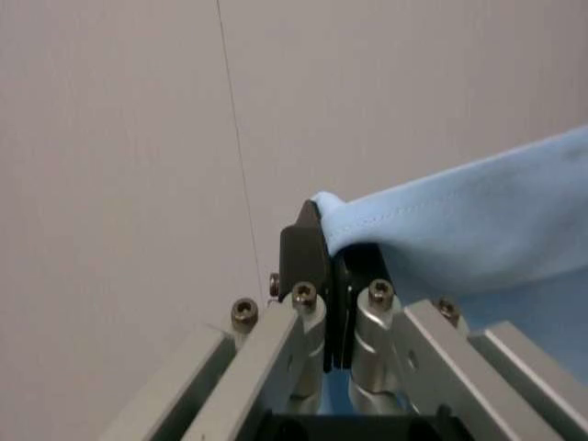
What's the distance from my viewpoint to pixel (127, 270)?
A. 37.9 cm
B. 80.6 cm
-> A
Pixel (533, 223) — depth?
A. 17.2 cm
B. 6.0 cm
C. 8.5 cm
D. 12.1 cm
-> D
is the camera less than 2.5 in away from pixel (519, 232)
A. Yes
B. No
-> B
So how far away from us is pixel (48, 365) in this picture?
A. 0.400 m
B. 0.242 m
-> A
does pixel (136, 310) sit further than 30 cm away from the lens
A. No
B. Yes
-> B
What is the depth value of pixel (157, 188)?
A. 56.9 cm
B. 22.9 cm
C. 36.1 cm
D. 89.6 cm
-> C
